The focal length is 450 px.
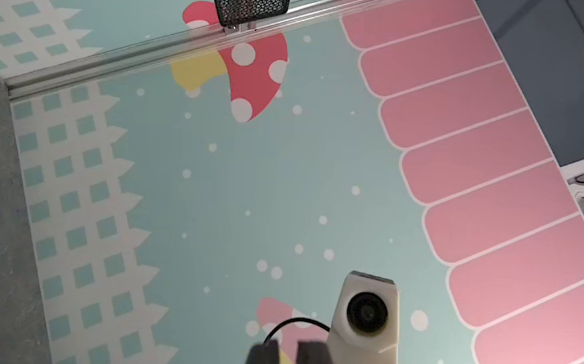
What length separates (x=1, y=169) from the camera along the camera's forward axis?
62.9 cm

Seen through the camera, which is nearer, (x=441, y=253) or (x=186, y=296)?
(x=186, y=296)

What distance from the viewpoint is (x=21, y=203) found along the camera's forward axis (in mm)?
673

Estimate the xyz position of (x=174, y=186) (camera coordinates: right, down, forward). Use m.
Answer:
(-0.209, 0.003, 0.800)

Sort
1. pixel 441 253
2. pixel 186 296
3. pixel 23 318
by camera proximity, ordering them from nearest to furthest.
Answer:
pixel 23 318 → pixel 186 296 → pixel 441 253

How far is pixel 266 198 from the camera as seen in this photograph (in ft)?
2.660

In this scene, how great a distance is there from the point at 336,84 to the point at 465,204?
1.041 feet

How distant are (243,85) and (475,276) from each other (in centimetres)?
53.0

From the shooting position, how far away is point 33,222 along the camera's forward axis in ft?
2.508

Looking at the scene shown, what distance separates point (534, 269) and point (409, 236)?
0.228 metres

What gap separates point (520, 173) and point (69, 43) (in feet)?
2.803

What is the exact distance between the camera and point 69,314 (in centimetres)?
74.5

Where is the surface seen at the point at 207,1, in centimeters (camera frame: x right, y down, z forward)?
(-15.3, -30.8, 77.3)

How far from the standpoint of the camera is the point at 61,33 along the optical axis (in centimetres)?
71.2

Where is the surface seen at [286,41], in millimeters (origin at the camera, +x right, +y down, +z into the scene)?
(-10, -268, 876)

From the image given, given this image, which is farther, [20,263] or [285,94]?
[285,94]

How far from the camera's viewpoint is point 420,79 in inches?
35.02

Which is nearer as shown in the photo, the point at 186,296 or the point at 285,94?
the point at 186,296

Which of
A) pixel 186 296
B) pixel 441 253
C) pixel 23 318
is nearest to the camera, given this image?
pixel 23 318

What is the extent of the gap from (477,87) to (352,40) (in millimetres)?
267

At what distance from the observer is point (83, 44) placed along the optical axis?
0.761m

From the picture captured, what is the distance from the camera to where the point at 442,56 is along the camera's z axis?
906mm

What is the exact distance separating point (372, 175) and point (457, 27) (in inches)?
14.43
